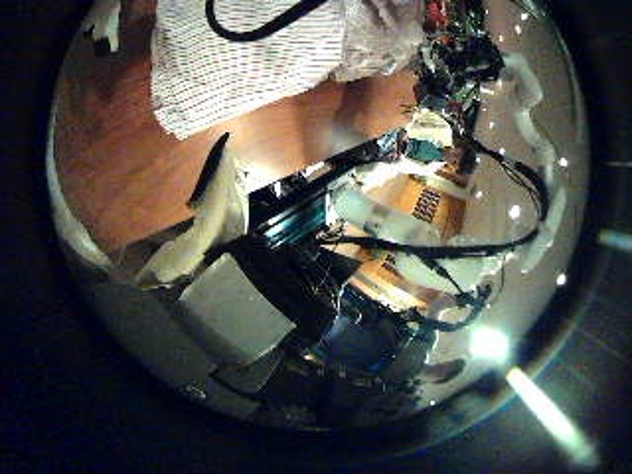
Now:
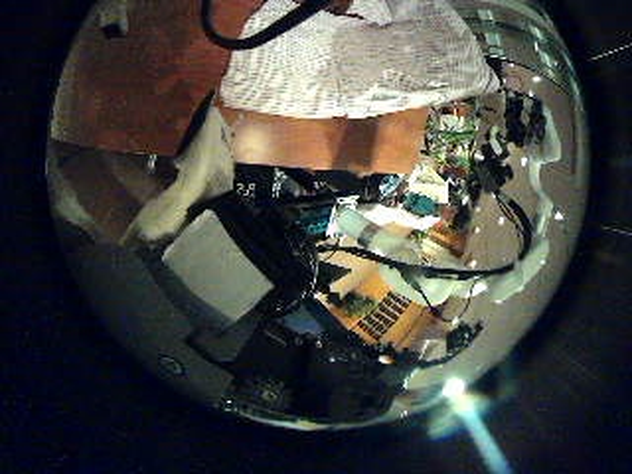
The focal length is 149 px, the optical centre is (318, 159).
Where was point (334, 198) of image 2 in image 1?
[326, 186]
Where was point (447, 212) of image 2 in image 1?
[452, 156]
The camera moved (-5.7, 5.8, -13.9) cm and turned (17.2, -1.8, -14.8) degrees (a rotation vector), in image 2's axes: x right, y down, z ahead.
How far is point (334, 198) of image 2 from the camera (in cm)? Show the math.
Same point in image 1: (326, 186)
Lens distortion: small
Without the rotation = (326, 186) rotated by (-17.2, 1.8, 14.8) degrees = (318, 238)
Disparity in y = 238 - 198 = 40 px
Pixels from centre = 238 - 159 = 79 px
Depth = (focal length * move down - pixels from centre * move ahead) / disparity = (149 * 5.8 - 79 * (-13.9)) / 40 = (864.2 - (-1098.1)) / 40 = 1962.3 / 40 = 49.1 cm
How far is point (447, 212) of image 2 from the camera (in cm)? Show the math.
Same point in image 1: (452, 156)
Lens distortion: too large to triangulate
Depth by eye ~ 90.5 cm
